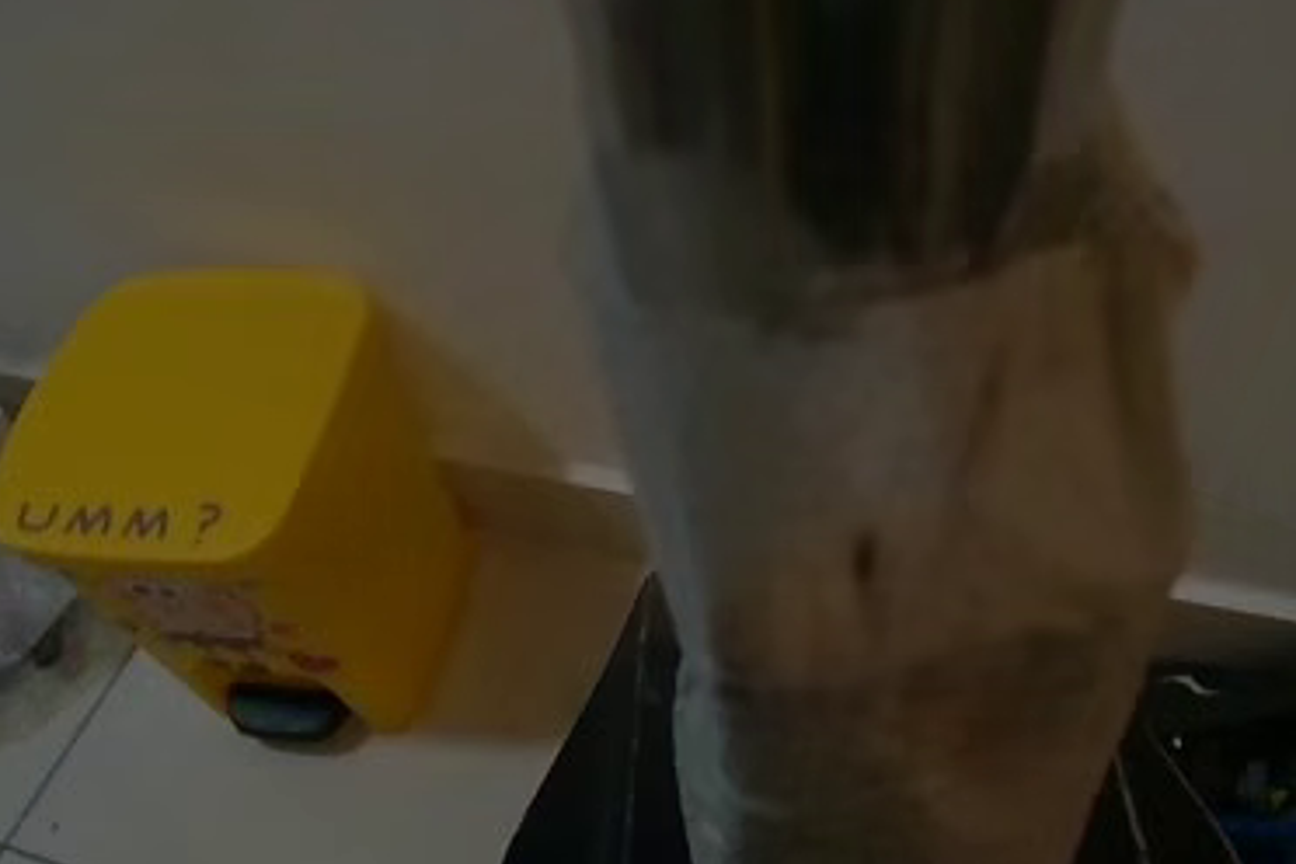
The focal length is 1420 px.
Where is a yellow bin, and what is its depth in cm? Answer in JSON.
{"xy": [245, 465], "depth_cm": 89.6}
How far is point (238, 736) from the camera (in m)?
1.097
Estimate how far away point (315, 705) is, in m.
1.048
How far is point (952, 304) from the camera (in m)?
0.062
